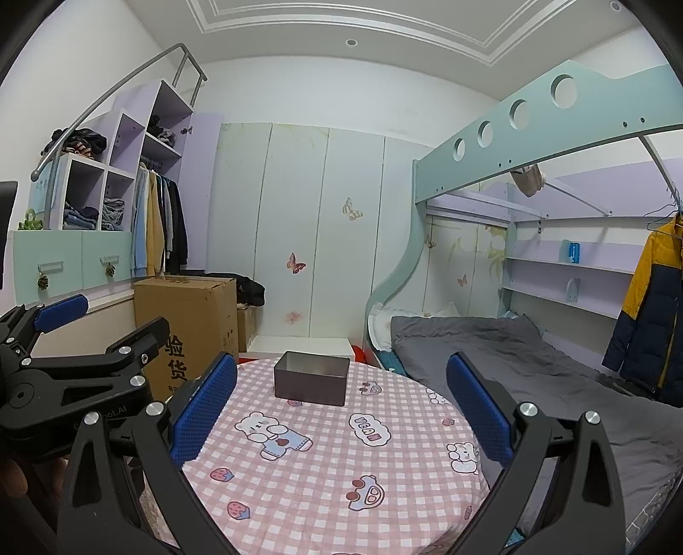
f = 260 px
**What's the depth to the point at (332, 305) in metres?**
1.8 m

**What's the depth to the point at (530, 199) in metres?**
1.6 m

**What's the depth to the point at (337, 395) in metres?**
0.5 m

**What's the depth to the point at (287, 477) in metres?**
0.3 m

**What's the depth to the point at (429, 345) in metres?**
1.3 m

